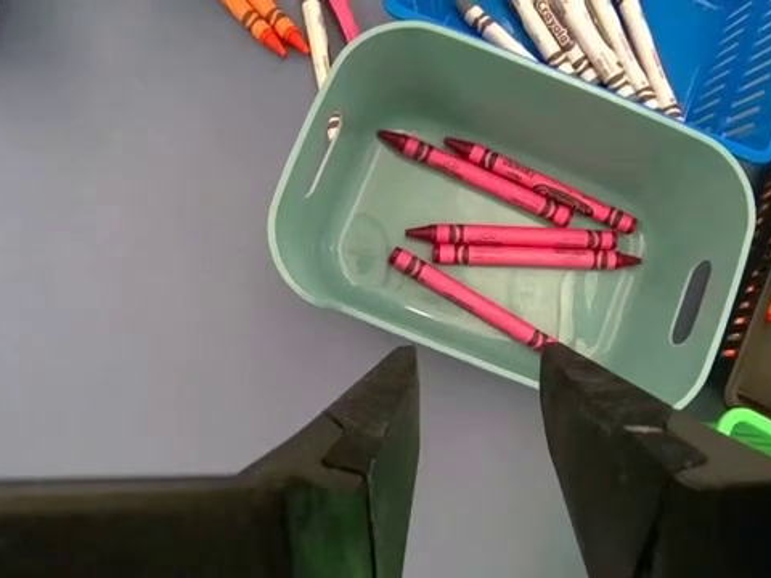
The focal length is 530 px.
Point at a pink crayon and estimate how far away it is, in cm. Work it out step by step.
Pixel: (442, 161)
Edge pixels: (378, 132), (569, 219)
Size in pixels = sqrt((569 - 378)**2 + (219 - 132)**2) = 210 px
Real size ~ 9.1 cm
Distance from the camera = focal length * real size / size in pixels = 530 * 9.1 / 210 = 23.0 cm
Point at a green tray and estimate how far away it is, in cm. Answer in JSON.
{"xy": [421, 81], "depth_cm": 20.4}
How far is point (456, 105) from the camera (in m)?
0.214
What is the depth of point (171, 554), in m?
0.037
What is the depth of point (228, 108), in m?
0.233
